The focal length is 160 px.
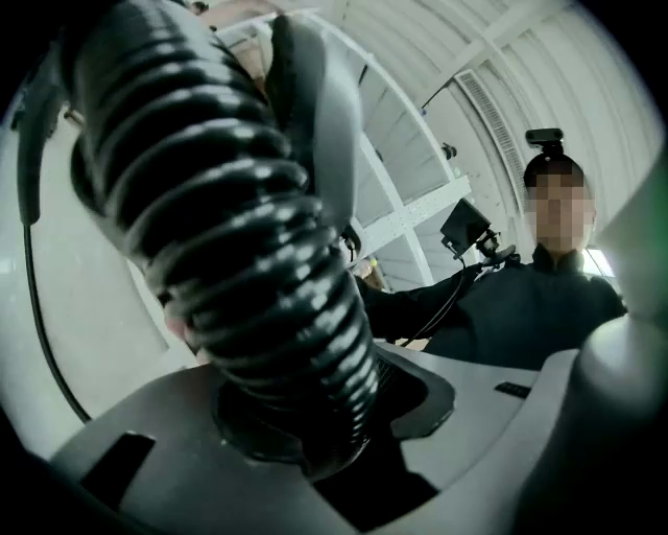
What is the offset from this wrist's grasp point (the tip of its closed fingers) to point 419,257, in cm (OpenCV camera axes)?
(40.6, -10.2, 61.9)

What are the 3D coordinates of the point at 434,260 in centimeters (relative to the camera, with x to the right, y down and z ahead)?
(85.8, -5.7, 123.5)

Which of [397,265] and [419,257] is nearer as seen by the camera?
[419,257]

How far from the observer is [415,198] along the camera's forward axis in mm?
1080

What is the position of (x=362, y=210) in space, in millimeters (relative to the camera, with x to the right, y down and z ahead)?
(187, -390, 1040)

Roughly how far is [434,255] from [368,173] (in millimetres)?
917

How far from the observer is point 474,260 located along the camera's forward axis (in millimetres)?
829

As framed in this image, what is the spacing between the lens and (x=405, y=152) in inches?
35.28

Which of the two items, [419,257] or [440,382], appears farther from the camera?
[419,257]

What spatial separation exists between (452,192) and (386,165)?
654 mm

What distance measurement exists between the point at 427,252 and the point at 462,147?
3.321 ft

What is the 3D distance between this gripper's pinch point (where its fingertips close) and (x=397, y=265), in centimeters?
100.0

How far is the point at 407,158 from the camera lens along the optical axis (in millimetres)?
917

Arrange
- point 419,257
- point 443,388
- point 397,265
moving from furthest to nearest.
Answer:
point 397,265 → point 419,257 → point 443,388

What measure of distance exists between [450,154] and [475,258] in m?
0.694

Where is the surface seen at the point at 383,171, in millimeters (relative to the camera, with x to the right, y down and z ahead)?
(214, -425, 625)

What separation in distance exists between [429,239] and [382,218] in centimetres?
76.3

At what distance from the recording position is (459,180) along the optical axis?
0.707 m

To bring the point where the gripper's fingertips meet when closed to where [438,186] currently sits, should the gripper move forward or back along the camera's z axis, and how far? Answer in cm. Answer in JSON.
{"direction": "forward", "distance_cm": 71.6}

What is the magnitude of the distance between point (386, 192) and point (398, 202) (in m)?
0.069

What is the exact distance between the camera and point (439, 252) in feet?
3.678

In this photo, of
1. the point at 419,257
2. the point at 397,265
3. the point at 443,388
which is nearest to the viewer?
the point at 443,388

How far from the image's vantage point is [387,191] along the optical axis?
2.114 ft

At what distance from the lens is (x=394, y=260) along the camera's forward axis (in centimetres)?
101.8

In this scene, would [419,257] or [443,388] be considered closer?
[443,388]

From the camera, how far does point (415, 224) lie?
697 mm
